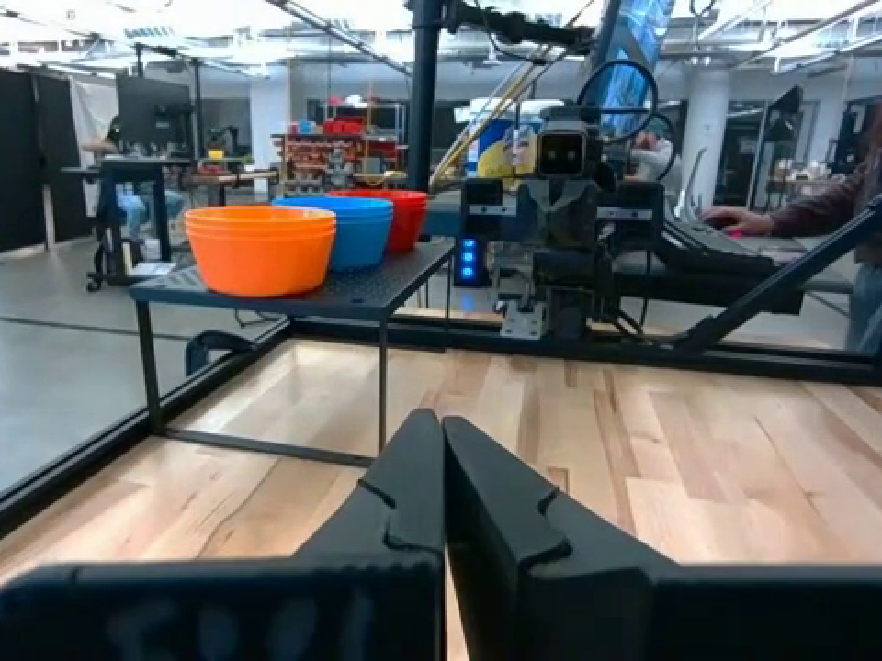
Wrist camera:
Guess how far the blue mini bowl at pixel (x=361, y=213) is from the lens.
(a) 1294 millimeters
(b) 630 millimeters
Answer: (b) 630 millimeters
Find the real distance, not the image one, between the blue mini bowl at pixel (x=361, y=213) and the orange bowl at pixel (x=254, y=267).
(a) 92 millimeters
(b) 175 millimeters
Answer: (b) 175 millimeters
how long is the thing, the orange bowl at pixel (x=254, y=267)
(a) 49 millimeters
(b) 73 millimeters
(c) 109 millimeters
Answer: (c) 109 millimeters
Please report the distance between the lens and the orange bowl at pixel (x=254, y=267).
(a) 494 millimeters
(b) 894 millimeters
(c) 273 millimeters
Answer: (a) 494 millimeters
